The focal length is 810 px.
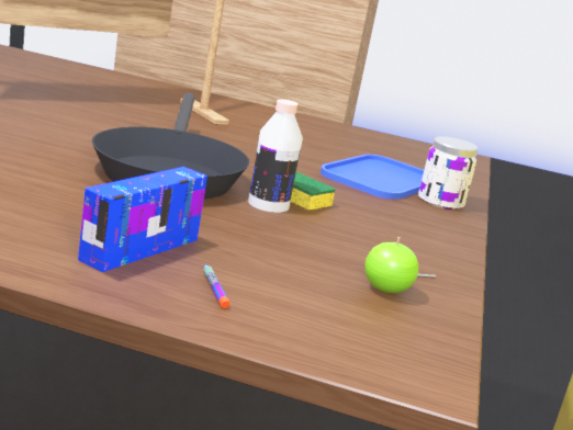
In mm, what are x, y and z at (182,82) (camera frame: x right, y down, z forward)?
(-302, -385, 2355)

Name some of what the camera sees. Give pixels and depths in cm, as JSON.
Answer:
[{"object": "pan", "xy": [170, 153], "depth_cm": 133.0}, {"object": "box", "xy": [139, 217], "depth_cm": 91.5}, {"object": "sponge", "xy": [311, 193], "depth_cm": 120.7}, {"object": "jar", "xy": [448, 172], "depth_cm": 132.4}]

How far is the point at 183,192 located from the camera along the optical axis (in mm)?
970

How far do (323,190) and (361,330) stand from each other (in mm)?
387

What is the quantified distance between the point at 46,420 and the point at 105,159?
3.485 feet

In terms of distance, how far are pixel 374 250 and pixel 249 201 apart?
284 millimetres

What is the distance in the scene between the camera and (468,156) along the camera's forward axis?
132.0 centimetres

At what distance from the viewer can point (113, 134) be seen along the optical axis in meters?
1.276

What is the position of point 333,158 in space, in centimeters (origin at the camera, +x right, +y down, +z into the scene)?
(8.7, -10.6, 152.5)

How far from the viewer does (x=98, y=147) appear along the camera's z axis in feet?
3.978

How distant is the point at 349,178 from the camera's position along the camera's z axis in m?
1.409

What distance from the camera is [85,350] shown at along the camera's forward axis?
230.8 centimetres

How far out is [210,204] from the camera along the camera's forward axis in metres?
1.164

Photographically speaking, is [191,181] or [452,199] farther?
[452,199]

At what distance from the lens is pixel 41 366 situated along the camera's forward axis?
2.188m

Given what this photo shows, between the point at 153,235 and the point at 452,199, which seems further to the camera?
the point at 452,199

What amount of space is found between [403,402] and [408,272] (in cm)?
23.1
